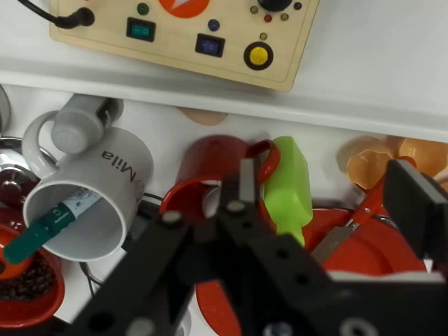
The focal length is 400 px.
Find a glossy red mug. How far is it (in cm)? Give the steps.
Pixel: (216, 153)
Edges: (162, 203), (266, 139)
Size in pixels = √((266 - 162)² + (203 - 139)²) = 122 px
Physical size ≈ 10.5 cm
Depth = focal length · physical size / size in pixels = 400 · 10.5 / 122 = 34.4 cm
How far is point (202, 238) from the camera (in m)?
0.116
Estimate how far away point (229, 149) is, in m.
0.355
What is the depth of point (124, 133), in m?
0.375
